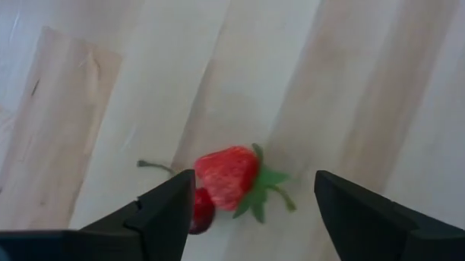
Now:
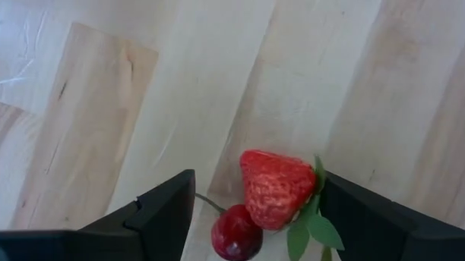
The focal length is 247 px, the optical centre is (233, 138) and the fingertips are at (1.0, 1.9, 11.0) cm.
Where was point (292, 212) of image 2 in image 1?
[241, 191]
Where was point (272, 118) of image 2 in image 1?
[222, 115]
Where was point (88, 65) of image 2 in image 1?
[58, 66]
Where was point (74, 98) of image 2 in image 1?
[46, 95]
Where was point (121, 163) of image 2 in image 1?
[90, 154]
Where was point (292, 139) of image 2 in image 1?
[240, 131]
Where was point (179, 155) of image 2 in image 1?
[142, 146]
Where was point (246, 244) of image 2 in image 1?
[201, 220]
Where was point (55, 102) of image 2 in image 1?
[27, 99]
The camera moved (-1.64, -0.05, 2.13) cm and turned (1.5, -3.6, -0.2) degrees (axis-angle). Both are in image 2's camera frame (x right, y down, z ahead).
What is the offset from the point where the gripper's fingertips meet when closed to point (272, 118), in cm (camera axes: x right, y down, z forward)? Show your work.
Match in image 1: (222, 115)
Lens distortion: small
Without the rotation = (222, 115) rotated by (-1.5, 3.6, 0.2) degrees = (238, 122)
Parallax in x = 238 − 272 = -34 px
Pixels from centre = 238 − 233 = 5 px
Depth = (focal length × move right − pixels from centre × move ahead) / parallax = (247 × (-1.64) − 5 × 2.13) / (-34) = (-405.08 − 10.65) / (-34) = -415.73 / (-34) = 12.2 cm
Right of the camera = (x − centre x) × depth / focal length = (272 − 233) × 12.2 / 247 = 1.9 cm
Down from the camera = (y − centre y) × depth / focal length = (118 − 138) × 12.2 / 247 = -1.0 cm
Offset = (right, down, depth) − fingertips = (1.9, -1.0, 12.2) − (1.0, 1.9, 11.0) = (0.9, -2.9, 1.2) cm
Is that point where the fingertips would close? no
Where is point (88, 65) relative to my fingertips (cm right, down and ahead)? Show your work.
Match in image 1: (58, 66)
Lens distortion: small
Without the rotation = (58, 66) rotated by (-1.5, 3.6, 0.2) degrees = (82, 75)
Parallax in y = 75 − 65 = 10 px
Pixels from centre = 75 − 138 = -63 px
Depth = (focal length × move down − pixels from centre × move ahead) / parallax = (247 × (-0.05) − (-63) × 2.13) / 10 = (-12.35 − (-134.19)) / 10 = 121.84 / 10 = 12.2 cm
Right of the camera = (x − centre x) × depth / focal length = (88 − 233) × 12.2 / 247 = -7.2 cm
Down from the camera = (y − centre y) × depth / focal length = (65 − 138) × 12.2 / 247 = -3.6 cm
Offset = (right, down, depth) − fingertips = (-7.2, -3.6, 12.2) − (1.0, 1.9, 11.0) = (-8.2, -5.5, 1.2) cm
Is that point where the fingertips would close? no
